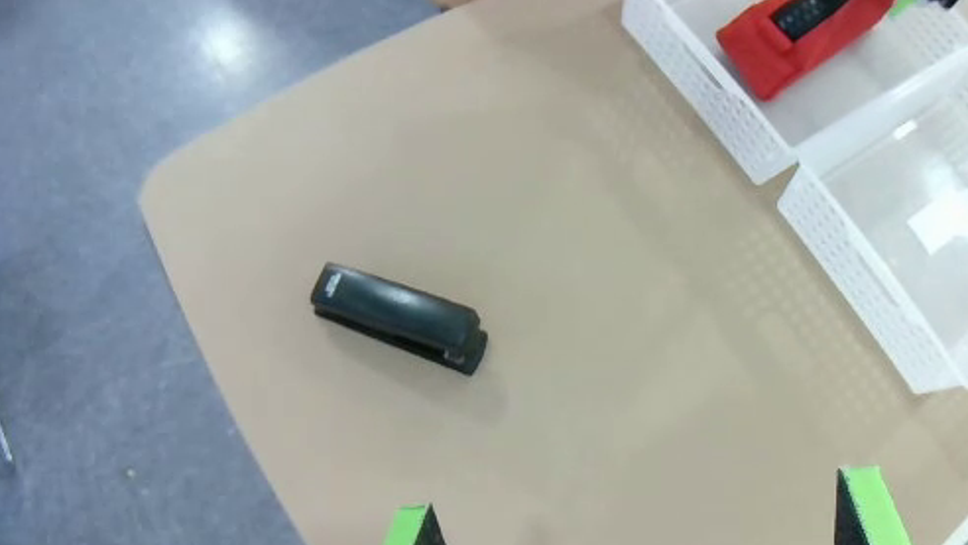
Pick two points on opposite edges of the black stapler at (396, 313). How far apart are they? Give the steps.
Actual span ≈ 11.9 cm
Edges: (317, 283), (484, 347)
Span in pixels = sqrt((484 - 317)^2 + (347 - 283)^2) = 179 px
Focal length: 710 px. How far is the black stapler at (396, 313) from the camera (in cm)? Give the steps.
Depth = focal length * actual span / span in pixels = 710 * 11.9 / 179 = 47.2 cm
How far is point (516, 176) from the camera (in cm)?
53.6
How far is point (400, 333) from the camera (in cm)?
43.8
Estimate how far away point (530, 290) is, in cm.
50.9
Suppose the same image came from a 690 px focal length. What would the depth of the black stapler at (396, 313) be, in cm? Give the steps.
Depth = focal length * actual span / span in pixels = 690 * 11.9 / 179 = 45.9 cm
